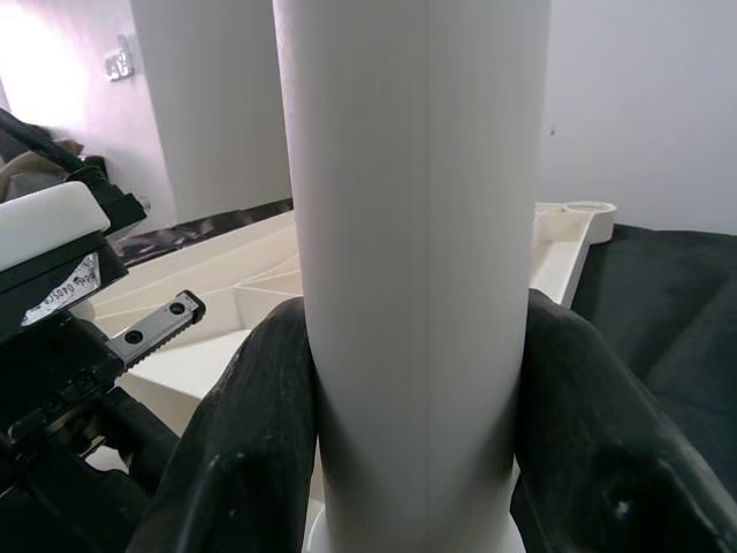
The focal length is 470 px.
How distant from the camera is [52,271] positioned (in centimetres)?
10.3

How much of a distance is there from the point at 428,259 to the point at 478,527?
47 mm

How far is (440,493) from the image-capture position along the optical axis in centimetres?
7.0

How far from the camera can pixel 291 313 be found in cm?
7.7

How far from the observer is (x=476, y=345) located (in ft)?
0.209

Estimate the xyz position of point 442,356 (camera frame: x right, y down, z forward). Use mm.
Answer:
(10, 12, 63)

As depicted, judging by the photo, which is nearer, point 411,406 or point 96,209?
point 411,406

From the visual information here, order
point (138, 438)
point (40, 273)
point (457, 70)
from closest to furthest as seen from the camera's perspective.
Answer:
point (457, 70) < point (40, 273) < point (138, 438)

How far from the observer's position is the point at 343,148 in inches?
2.37

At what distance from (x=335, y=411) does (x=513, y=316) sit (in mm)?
30

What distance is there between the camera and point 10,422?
4.81 inches

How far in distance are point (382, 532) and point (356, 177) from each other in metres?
0.055

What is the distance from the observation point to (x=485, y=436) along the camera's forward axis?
6.9cm

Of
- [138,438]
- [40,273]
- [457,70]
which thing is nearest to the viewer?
[457,70]

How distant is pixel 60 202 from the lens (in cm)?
10.5

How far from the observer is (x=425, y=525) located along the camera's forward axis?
2.84 inches

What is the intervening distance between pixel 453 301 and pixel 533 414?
22 mm

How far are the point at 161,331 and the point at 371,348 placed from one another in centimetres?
12.4

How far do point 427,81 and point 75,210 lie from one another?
0.091 m

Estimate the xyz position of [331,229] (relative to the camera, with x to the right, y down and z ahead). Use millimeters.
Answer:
(-5, -6, 63)

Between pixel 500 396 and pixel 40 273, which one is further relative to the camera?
pixel 40 273

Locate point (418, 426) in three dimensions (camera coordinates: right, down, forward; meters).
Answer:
(0.007, 0.022, 0.066)

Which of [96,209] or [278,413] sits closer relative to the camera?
[278,413]
